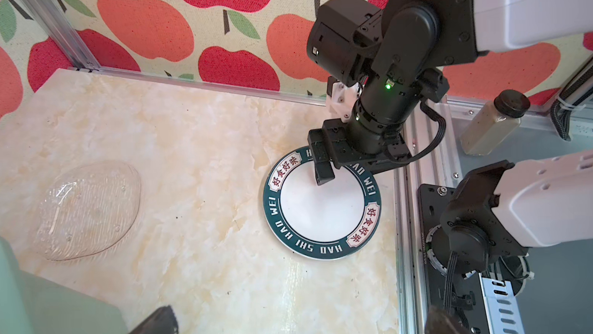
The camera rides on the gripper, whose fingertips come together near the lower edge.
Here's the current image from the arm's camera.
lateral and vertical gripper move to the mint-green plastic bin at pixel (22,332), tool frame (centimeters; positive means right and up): -16.3, -6.1
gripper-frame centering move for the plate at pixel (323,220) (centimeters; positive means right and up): +4.1, -14.8
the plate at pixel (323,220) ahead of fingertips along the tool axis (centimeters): 25.5
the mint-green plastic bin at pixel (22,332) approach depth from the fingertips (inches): 1.5
